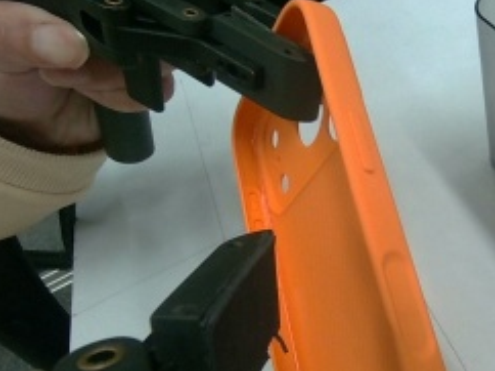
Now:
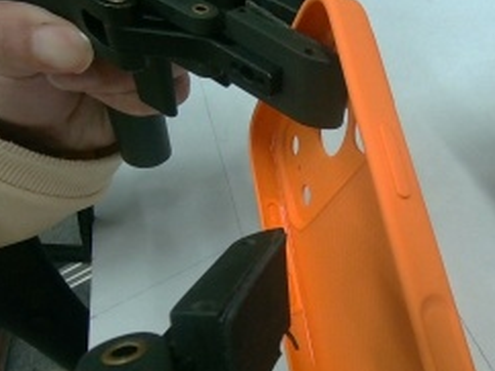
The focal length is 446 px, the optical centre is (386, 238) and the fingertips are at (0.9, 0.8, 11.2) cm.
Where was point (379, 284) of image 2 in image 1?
[354, 270]
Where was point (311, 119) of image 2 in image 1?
[290, 113]
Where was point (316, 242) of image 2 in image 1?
[293, 226]
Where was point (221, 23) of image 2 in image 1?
[209, 26]
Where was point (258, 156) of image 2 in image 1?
[240, 148]
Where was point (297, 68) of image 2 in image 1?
[277, 66]
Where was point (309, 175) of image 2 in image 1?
[287, 164]
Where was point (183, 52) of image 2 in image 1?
[173, 50]
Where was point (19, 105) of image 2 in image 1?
[9, 100]
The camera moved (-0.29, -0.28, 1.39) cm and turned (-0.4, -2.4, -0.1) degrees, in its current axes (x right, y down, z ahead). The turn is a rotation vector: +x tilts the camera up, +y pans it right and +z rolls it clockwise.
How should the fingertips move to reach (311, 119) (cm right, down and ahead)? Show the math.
Same point in image 1: (290, 113)
Lens distortion: small
With the camera's turn undone = (290, 113) rotated by (0.4, 2.4, 0.1) degrees = (309, 111)
Parallax in y = 111 - 119 = -8 px, too small to triangulate
Depth by eye ≈ 13.7 cm
Right of the camera = (x - centre x) · depth / focal length = (311 - 386) · 13.7 / 446 = -2.3 cm
Down from the camera = (y - centre y) · depth / focal length = (119 - 238) · 13.7 / 446 = -3.7 cm
From the fingertips = (right, down, depth) - fingertips = (-2.3, -3.7, 13.7) - (0.9, 0.8, 11.2) = (-3.2, -4.5, 2.5) cm
Between the fingers? no
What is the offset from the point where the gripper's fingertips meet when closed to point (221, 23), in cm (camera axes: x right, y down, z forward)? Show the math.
Same point in image 1: (209, 26)
Lens distortion: small
With the camera's turn undone = (209, 26) rotated by (0.4, 2.4, 0.1) degrees = (230, 25)
Parallax in x = 230 - 221 = 9 px, too small to triangulate
Depth by eye ≈ 13.8 cm
Right of the camera = (x - centre x) · depth / focal length = (221 - 386) · 13.8 / 446 = -5.1 cm
Down from the camera = (y - centre y) · depth / focal length = (23 - 238) · 13.8 / 446 = -6.7 cm
From the fingertips = (right, down, depth) - fingertips = (-5.1, -6.7, 13.8) - (0.9, 0.8, 11.2) = (-6.0, -7.5, 2.6) cm
Between the fingers? no
